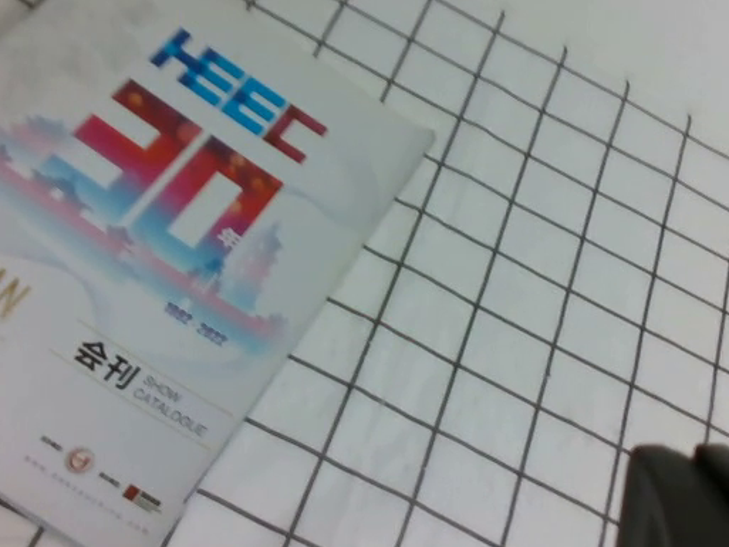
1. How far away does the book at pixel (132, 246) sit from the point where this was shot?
414mm
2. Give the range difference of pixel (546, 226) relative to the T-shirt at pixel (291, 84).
T-shirt not visible
